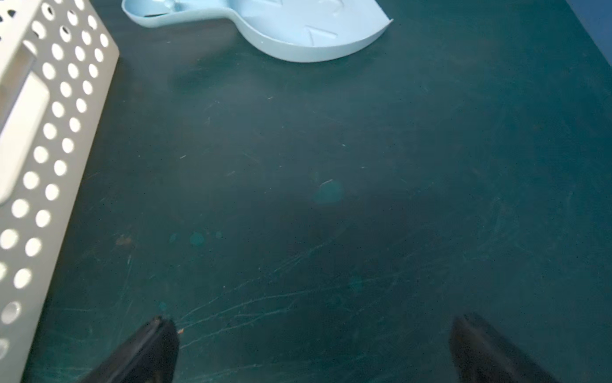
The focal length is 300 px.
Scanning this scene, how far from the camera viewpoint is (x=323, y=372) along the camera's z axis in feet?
0.53

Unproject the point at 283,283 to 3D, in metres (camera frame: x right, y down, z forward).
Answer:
(-0.013, 0.050, 0.179)

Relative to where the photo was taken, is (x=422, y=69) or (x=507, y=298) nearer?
(x=507, y=298)

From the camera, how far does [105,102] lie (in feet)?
0.75

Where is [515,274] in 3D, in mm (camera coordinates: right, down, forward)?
(125, 46, 180)

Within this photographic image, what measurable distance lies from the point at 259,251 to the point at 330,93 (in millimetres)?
128

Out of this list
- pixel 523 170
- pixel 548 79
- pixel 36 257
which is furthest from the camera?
pixel 548 79

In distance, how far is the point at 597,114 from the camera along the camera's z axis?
0.23 m

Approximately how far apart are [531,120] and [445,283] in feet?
0.47

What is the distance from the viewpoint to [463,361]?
0.09 m

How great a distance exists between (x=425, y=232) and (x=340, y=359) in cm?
8.7

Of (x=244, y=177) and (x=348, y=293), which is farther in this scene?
(x=244, y=177)

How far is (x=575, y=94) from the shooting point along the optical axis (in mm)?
236

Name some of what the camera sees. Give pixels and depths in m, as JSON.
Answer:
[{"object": "dustpan", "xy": [310, 5], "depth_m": 0.258}]

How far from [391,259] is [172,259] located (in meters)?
0.13

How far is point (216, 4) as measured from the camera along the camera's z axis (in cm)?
23.6

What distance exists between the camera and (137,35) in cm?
26.0

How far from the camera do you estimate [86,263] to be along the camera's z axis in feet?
0.60
